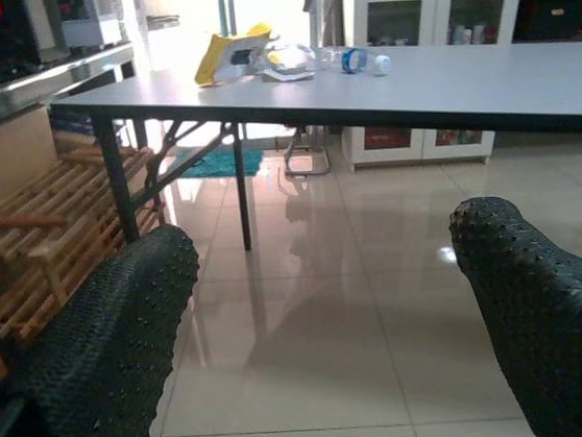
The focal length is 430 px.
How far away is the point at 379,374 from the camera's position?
101.1 centimetres

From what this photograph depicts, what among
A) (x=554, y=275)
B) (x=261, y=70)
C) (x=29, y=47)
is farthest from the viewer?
(x=29, y=47)

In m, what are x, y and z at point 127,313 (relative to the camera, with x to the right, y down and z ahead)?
(-0.027, 0.015, 0.070)

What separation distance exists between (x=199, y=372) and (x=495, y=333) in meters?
1.077

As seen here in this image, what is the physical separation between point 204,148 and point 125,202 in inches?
12.25

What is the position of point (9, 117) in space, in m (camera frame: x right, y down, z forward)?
(-0.684, -0.246, 1.030)

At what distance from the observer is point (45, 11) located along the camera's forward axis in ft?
3.910

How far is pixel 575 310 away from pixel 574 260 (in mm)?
14

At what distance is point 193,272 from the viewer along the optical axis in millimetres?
106

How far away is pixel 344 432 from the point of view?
899mm

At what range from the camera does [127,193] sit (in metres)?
0.865

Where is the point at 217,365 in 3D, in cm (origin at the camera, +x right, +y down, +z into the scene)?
(-18.4, 36.9, 107.8)

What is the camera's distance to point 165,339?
84 millimetres

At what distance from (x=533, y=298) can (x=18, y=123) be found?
1270 millimetres

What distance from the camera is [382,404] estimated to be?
947mm

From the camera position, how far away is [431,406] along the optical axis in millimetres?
933

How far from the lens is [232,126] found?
1272mm

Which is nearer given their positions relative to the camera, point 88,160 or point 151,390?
point 151,390

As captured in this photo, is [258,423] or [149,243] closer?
[149,243]

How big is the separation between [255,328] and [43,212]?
23.47 inches

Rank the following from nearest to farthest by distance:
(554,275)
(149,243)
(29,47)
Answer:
(554,275) → (149,243) → (29,47)

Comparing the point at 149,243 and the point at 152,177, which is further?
the point at 152,177

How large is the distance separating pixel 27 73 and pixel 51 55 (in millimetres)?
138
